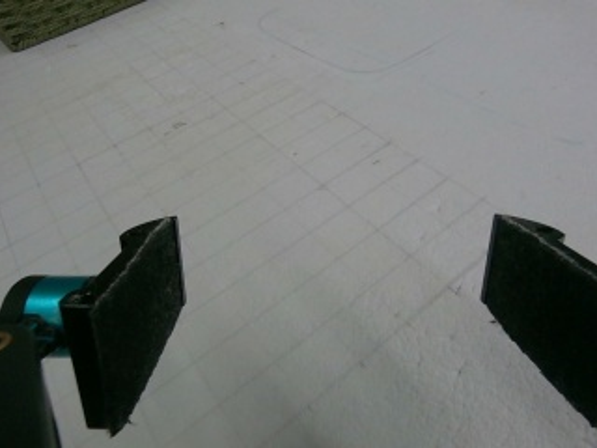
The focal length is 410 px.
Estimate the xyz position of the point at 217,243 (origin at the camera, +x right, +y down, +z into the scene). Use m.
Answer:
(-0.038, 0.009, 0.188)

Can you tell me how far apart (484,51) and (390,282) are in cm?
19.2

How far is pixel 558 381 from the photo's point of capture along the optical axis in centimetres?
7.9

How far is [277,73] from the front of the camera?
28.1cm

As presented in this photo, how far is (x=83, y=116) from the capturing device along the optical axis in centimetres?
27.5

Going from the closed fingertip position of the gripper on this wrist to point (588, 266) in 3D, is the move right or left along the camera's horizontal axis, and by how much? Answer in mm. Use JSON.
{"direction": "right", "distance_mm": 45}

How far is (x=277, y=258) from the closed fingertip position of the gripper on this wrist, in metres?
0.069

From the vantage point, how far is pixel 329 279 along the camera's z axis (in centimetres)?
17.0

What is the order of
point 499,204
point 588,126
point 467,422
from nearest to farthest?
1. point 467,422
2. point 499,204
3. point 588,126

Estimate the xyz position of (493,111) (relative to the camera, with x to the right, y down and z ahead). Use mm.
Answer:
(109, -63, 229)

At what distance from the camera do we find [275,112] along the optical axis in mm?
251

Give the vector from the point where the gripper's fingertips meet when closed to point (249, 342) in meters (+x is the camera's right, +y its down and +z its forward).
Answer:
(-0.026, 0.037, 0.042)

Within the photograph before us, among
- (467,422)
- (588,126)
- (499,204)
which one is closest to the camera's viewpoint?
(467,422)

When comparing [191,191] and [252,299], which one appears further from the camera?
[191,191]

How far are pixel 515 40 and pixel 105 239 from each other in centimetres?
28.4

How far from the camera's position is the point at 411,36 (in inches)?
11.55

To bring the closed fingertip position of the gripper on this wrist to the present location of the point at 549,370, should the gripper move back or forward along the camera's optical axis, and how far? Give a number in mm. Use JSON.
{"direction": "back", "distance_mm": 31}

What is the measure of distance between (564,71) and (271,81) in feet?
0.593

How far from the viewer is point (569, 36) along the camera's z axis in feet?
0.880

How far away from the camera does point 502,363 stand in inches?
5.52

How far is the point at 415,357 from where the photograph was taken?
145mm

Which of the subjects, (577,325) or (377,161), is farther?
(377,161)

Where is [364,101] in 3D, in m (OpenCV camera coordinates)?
(0.040, -0.074, 0.248)

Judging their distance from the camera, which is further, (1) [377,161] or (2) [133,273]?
(1) [377,161]

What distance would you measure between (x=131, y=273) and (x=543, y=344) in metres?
0.083

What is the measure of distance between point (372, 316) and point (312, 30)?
0.247 metres

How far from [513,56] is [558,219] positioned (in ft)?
0.447
